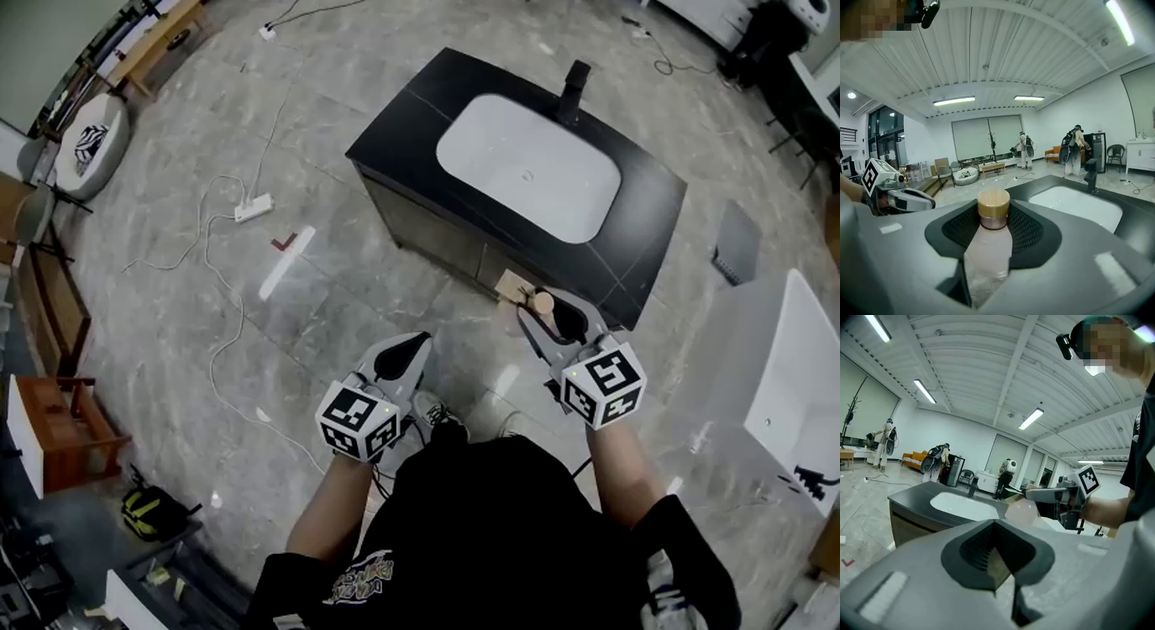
Query: How much distance separates the camera from the bottle at pixel x=1021, y=510, in centimetres?
Result: Depth: 21.7 cm.
Query: what is distance between the sink counter at pixel x=911, y=495 and the bottle at pixel x=1021, y=510
Give it in centimetres.
Result: approx 56.1 cm
Query: Is pixel x=925, y=455 at less than 130 cm from the camera? Answer yes or no.
Result: No
Query: Is pixel x=1050, y=461 nearer the camera than pixel x=958, y=515 is? Answer yes or no.
Result: No
